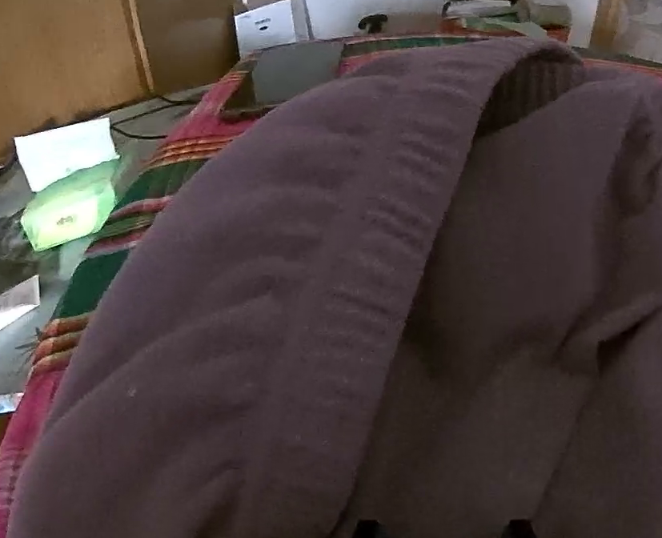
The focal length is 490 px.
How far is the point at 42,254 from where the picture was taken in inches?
19.86

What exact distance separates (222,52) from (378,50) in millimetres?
910

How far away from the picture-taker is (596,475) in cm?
10.1

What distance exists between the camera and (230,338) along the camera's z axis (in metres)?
0.112

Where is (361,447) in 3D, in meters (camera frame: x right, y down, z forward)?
(0.006, 0.041, 0.107)

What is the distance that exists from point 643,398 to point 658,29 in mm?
1761

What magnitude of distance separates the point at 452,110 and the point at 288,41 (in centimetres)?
121.2

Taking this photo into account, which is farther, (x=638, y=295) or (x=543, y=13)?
(x=543, y=13)

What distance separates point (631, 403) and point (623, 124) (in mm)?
87

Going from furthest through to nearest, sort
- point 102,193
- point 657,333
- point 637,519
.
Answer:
point 102,193 → point 657,333 → point 637,519

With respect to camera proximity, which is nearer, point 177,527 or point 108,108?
point 177,527

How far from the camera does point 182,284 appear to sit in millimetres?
122

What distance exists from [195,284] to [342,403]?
0.048 m

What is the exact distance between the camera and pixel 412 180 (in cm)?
12.5

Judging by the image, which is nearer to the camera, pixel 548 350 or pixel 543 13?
pixel 548 350

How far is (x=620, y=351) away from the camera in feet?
0.389

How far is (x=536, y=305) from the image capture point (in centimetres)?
12.2

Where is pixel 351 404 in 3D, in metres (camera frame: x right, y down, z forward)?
(0.004, 0.030, 0.106)

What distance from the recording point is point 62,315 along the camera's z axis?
0.216m

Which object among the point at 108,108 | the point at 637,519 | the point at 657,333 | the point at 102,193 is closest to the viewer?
the point at 637,519

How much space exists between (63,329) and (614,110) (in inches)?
9.37

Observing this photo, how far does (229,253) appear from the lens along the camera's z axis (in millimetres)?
123

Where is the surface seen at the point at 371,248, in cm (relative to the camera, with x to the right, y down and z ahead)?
(0.9, -0.5, 11.8)
